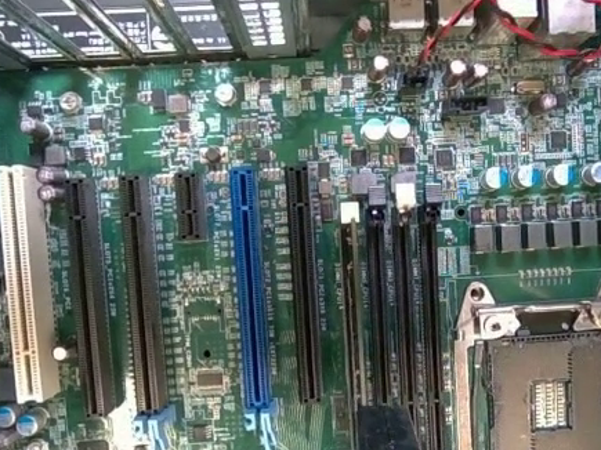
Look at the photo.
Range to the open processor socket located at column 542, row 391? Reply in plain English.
It's about 0.208 metres away.
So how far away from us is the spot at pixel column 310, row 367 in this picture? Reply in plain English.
It's about 0.206 metres away.
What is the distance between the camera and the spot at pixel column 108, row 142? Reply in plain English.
I'd estimate 0.218 metres.
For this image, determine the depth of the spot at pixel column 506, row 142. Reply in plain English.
About 0.214 metres.
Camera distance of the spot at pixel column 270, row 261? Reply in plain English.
About 0.214 metres.
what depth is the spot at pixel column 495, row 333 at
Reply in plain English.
0.207 metres or so.
